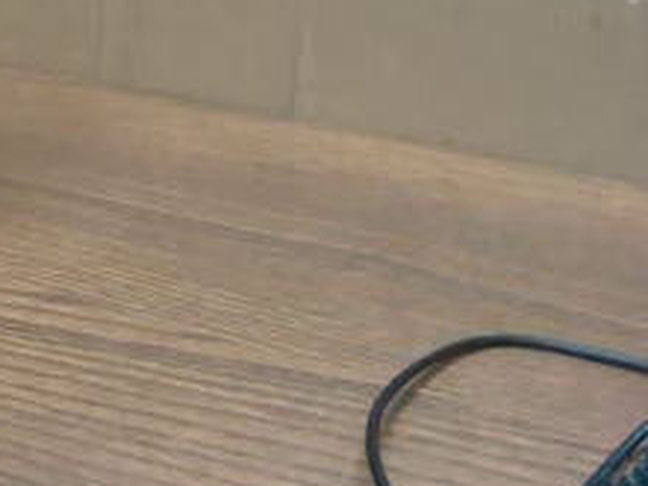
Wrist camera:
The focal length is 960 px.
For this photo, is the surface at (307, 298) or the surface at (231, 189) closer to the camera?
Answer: The surface at (307, 298).
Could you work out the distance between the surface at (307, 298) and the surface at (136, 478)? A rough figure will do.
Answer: 6 inches.
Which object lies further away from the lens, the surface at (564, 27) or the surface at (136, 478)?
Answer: The surface at (564, 27).
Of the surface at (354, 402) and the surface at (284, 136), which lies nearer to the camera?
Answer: The surface at (354, 402).
